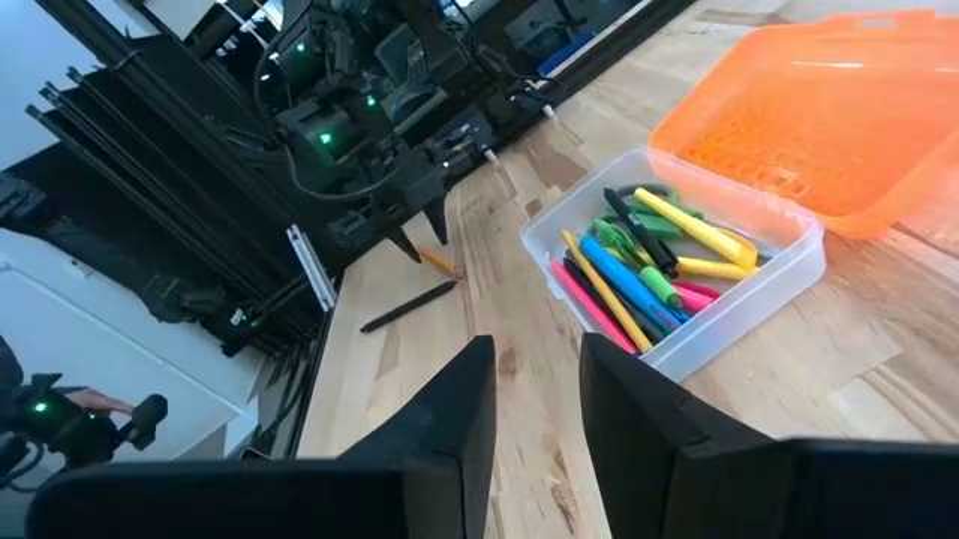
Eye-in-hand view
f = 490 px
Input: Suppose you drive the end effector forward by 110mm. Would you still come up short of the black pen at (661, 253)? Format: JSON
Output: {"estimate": true}
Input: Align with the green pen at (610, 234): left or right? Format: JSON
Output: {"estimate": "right"}
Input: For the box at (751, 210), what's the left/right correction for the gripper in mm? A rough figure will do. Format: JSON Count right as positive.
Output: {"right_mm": 150}
